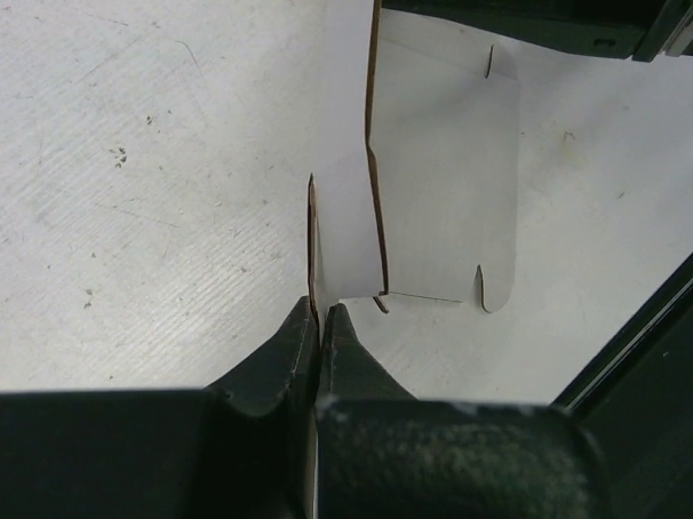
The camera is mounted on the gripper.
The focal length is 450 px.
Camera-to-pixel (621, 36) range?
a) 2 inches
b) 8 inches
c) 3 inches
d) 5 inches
d

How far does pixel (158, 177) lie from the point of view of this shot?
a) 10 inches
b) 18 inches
a

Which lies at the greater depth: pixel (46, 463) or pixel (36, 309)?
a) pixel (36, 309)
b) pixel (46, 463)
a

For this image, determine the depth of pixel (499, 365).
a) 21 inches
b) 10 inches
b

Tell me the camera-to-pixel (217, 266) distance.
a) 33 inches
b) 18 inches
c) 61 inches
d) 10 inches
d

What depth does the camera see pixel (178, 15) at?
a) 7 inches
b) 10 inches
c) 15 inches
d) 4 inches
b

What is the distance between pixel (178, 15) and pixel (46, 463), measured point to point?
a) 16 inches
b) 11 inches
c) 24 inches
b

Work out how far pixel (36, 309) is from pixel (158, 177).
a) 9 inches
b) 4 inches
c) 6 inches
b

